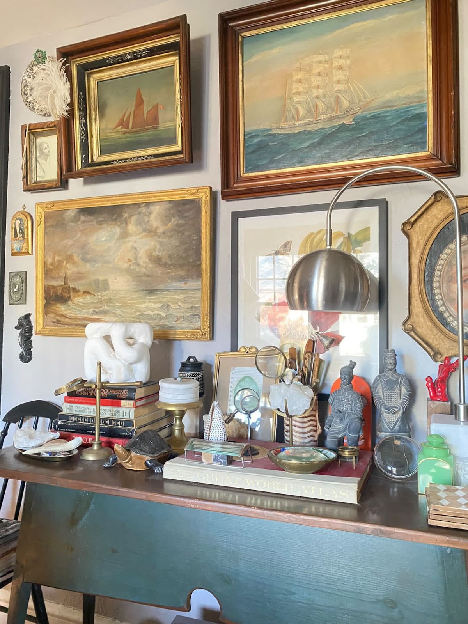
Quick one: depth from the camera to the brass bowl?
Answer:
5 ft
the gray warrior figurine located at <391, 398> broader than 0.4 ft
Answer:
no
